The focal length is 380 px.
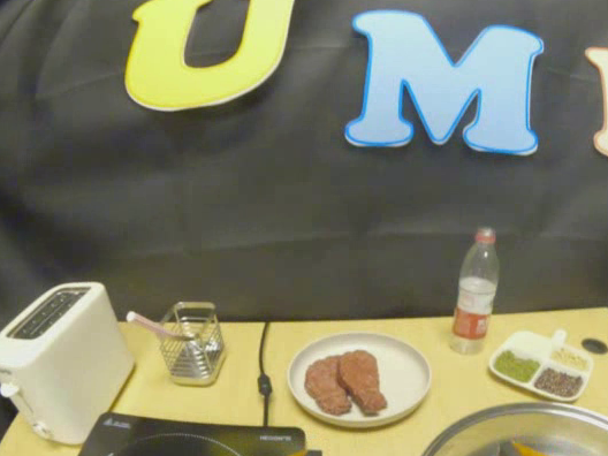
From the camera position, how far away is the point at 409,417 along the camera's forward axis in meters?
0.403

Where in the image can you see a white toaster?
[59,361]

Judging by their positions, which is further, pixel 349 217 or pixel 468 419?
pixel 349 217

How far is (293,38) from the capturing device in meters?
0.539

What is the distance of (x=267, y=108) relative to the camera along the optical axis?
1.891ft

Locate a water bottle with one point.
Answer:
[473,293]

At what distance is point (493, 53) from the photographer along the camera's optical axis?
1.693 feet

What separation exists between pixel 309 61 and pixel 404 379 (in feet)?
1.910

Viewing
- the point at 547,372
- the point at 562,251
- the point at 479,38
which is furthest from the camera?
the point at 562,251

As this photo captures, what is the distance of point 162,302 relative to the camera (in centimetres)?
70.0

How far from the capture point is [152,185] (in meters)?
0.621

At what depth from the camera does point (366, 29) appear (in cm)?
52.8

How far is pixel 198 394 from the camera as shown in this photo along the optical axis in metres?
0.487

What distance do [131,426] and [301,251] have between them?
42.6 cm

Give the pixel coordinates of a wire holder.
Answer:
(192,341)

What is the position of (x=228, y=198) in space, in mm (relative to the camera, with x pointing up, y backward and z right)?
(59, -627, -131)

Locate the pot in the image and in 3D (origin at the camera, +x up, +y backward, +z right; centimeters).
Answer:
(560, 428), at (-24.5, -27.0, 26.9)

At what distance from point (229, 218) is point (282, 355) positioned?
0.911 feet

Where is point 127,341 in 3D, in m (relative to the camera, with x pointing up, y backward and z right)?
(-0.228, -0.645, -0.366)

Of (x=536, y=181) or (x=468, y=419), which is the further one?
(x=536, y=181)

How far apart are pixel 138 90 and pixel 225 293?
18.06 inches
